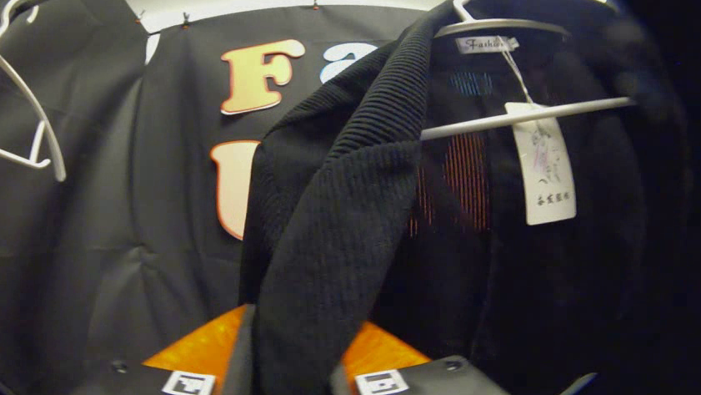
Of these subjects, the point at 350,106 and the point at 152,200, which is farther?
the point at 152,200

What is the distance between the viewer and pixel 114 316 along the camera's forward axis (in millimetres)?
439

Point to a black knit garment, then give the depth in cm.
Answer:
[337,213], 10.3 cm

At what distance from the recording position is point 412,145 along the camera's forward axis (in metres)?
0.115

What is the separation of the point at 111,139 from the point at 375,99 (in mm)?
816

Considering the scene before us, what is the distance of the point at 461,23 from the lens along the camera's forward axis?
165mm

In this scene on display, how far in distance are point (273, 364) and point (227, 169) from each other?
67.3cm

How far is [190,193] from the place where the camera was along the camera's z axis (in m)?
0.692

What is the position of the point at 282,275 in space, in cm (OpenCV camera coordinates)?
(-2.6, 3.6, 10.1)

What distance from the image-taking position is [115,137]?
541mm

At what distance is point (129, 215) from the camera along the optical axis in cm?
57.7

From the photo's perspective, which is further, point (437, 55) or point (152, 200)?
point (152, 200)

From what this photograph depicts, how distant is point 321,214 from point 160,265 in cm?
78.6

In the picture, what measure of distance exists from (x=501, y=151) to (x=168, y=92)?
959 mm

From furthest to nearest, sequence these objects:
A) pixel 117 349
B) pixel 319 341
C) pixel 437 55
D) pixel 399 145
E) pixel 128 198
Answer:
pixel 128 198, pixel 117 349, pixel 437 55, pixel 399 145, pixel 319 341

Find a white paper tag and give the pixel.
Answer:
[544, 172]

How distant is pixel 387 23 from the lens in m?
0.809

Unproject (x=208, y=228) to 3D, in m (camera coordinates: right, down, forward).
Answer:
(-0.396, 0.106, 0.673)

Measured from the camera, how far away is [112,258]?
48.9cm
